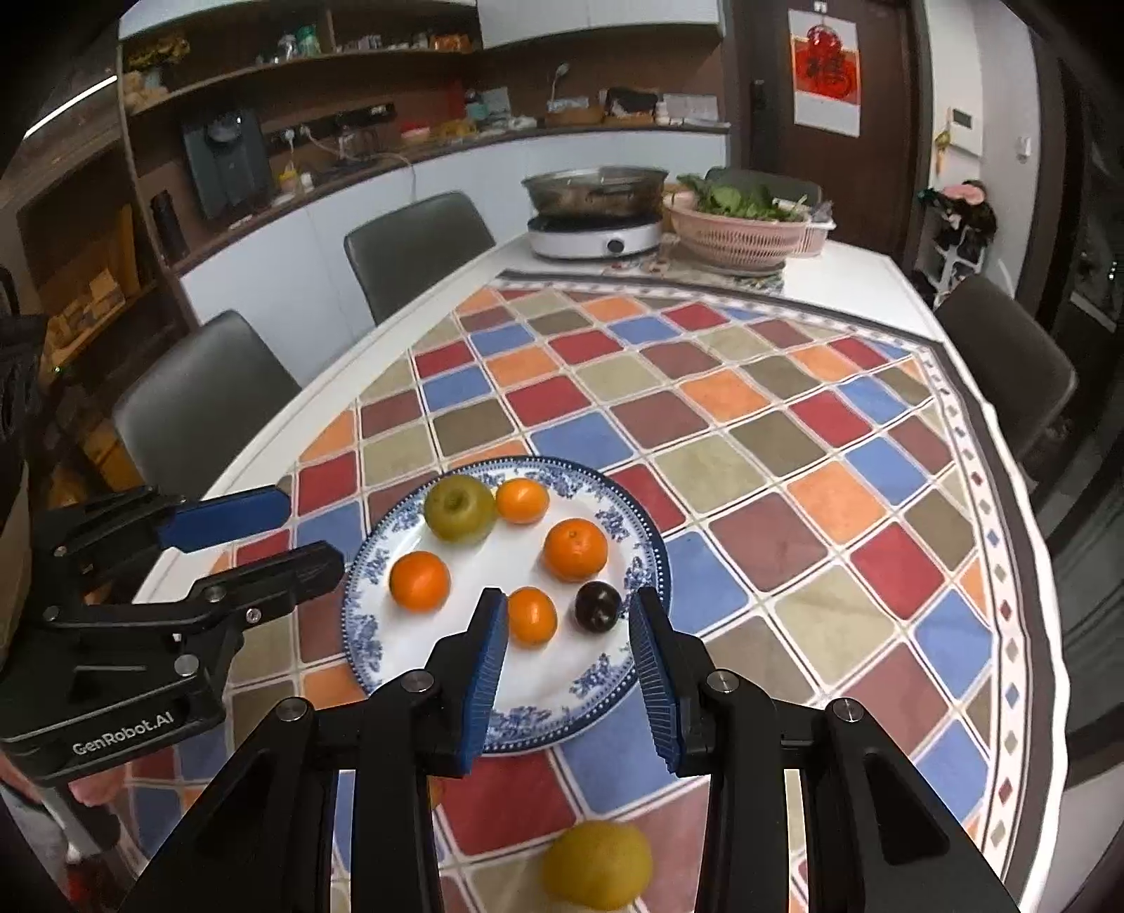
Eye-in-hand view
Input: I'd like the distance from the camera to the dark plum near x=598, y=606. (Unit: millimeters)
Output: Estimated at 231 millimeters.
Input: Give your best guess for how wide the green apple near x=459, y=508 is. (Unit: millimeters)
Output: Roughly 49 millimeters.
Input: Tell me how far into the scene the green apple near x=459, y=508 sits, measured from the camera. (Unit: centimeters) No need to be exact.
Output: 27 centimeters or so.
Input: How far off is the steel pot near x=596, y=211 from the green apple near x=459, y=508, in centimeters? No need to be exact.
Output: About 57 centimeters.
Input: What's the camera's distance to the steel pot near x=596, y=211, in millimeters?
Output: Roughly 599 millimeters from the viewpoint.
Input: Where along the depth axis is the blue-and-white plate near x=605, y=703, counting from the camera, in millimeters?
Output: I'd estimate 204 millimeters.
